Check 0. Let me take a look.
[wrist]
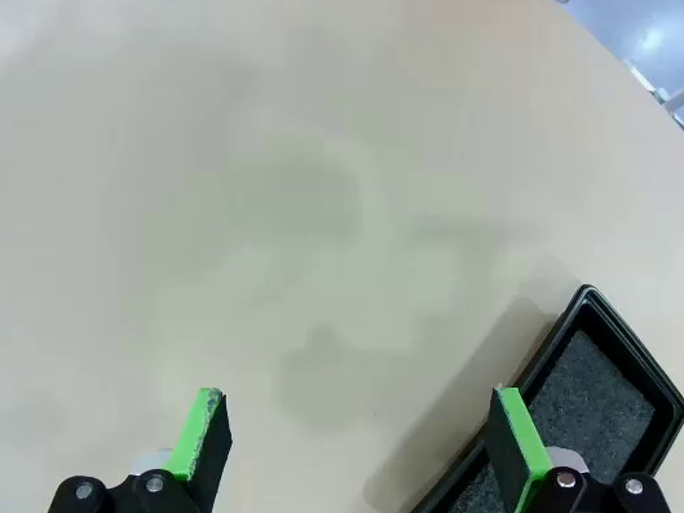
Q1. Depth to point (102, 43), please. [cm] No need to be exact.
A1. approx. 26 centimetres

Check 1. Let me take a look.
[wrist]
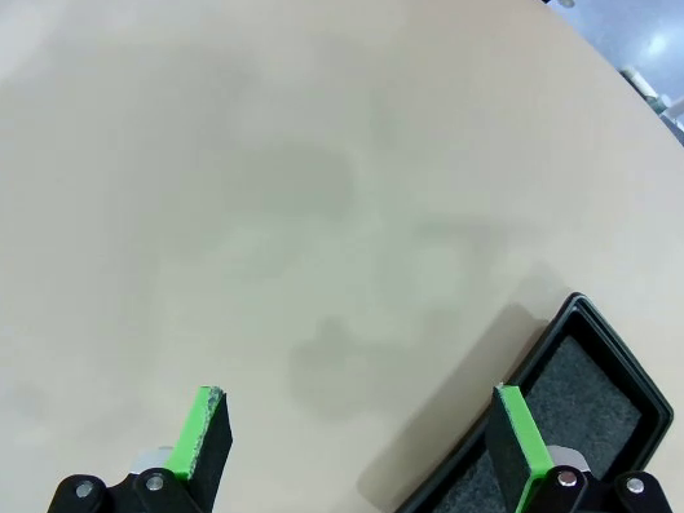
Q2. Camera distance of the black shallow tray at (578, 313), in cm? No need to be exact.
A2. approx. 26 centimetres

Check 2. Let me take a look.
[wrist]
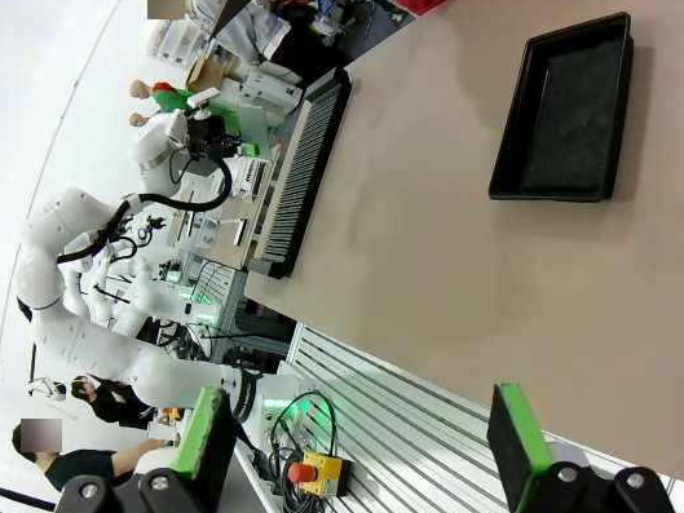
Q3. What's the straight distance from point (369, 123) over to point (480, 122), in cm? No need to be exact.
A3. approx. 33 centimetres

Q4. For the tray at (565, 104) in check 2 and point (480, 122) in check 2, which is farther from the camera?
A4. point (480, 122) in check 2

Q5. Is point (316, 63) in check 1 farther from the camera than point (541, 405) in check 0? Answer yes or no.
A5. yes

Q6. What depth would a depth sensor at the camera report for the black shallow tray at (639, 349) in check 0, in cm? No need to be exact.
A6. approx. 25 centimetres

